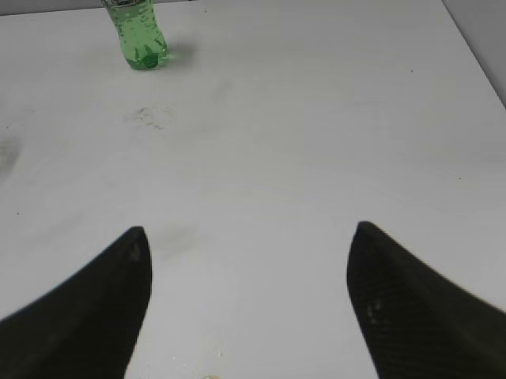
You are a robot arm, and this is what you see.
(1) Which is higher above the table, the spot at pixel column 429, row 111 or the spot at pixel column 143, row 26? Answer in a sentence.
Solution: It's the spot at pixel column 143, row 26.
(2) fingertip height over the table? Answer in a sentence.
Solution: I'd estimate 9.0 inches.
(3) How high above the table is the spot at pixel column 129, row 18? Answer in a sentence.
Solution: It's 3.0 inches up.
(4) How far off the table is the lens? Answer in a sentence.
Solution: It's 13.5 inches up.
